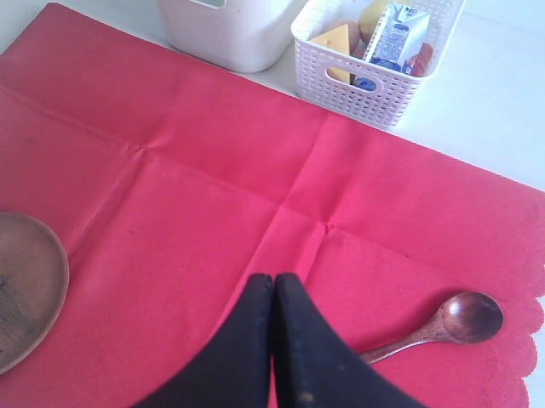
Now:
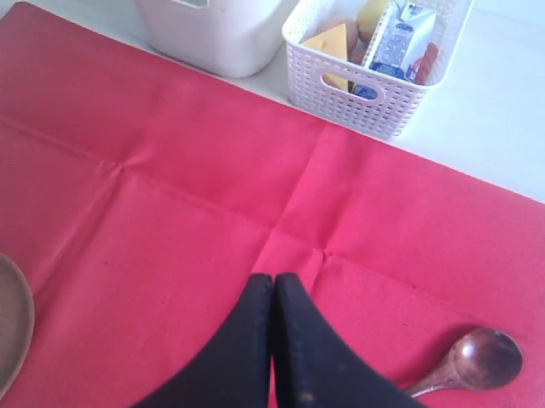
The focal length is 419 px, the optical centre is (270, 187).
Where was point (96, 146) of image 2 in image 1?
[122, 131]
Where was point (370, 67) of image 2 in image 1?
[370, 61]
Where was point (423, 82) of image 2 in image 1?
[418, 77]
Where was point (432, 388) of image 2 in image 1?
[422, 340]
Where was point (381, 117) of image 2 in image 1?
[379, 108]
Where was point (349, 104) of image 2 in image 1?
[351, 95]
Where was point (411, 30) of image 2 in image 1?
[407, 29]
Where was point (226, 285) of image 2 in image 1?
[239, 252]
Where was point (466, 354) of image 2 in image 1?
[453, 313]
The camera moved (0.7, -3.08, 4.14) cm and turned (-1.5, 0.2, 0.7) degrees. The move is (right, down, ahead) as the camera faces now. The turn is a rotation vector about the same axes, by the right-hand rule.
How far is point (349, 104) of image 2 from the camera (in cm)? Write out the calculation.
Match in image 1: (351, 95)
Lens distortion: small
With the camera's turn undone = (351, 95) rotated by (1.5, -0.2, -0.7) degrees = (349, 83)
Disparity in y = 83 - 104 = -21 px
Pixels from centre = 83 - 187 = -104 px
Depth = (focal length * move down - pixels from centre * move ahead) / disparity = (419 * (-3.08) - (-104) * 4.14) / (-21) = (-1290.52 - (-430.56)) / (-21) = -859.96 / (-21) = 41.0 cm
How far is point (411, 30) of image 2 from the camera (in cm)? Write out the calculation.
Match in image 1: (407, 29)
Lens distortion: small
With the camera's turn undone = (407, 29) rotated by (1.5, -0.2, -0.7) degrees = (405, 15)
Disparity in y = 15 - 30 = -15 px
Pixels from centre = 15 - 187 = -172 px
Depth = (focal length * move down - pixels from centre * move ahead) / disparity = (419 * (-3.08) - (-172) * 4.14) / (-15) = (-1290.52 - (-712.08)) / (-15) = -578.44 / (-15) = 38.6 cm
